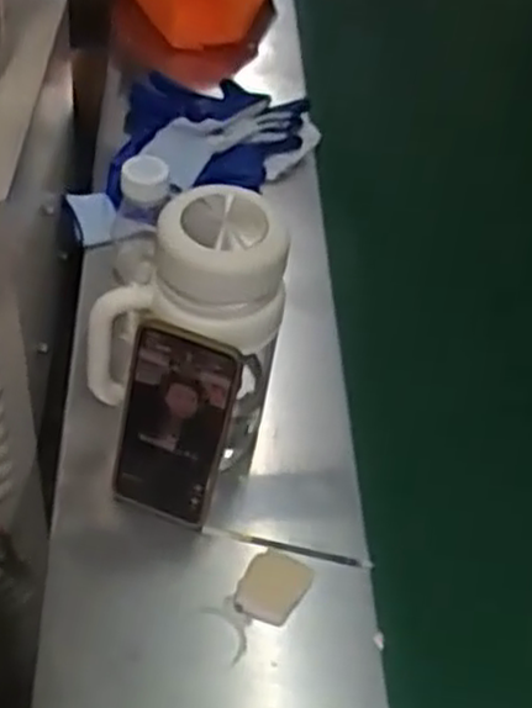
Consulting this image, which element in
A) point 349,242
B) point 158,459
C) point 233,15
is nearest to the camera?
point 158,459

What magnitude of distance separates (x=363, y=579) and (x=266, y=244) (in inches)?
10.19

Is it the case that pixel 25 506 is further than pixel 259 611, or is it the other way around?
pixel 25 506

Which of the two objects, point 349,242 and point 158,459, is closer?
point 158,459

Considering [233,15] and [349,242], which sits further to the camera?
[233,15]

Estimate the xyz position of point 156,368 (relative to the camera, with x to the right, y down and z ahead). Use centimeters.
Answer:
(-7.7, 1.0, 62.0)

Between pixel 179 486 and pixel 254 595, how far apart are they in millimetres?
97

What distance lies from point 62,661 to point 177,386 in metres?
0.206

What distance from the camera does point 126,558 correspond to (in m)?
0.662

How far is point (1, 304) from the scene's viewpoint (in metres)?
0.688

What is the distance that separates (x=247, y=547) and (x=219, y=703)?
4.87 inches

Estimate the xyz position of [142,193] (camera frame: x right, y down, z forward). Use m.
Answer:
(-0.103, -0.133, 0.746)

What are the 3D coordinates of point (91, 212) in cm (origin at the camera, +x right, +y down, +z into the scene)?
(-18.0, -14.5, 91.8)

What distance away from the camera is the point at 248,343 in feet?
2.081

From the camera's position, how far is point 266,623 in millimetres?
631

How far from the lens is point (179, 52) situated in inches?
45.72

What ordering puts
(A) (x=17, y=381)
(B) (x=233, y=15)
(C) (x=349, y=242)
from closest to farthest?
1. (A) (x=17, y=381)
2. (C) (x=349, y=242)
3. (B) (x=233, y=15)

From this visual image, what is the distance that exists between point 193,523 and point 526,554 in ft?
0.895

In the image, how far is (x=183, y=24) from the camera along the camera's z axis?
3.968 feet

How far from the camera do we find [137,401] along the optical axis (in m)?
0.639

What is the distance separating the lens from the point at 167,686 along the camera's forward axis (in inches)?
23.24

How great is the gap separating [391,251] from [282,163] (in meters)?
0.168

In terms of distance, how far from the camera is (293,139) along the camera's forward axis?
3.278ft
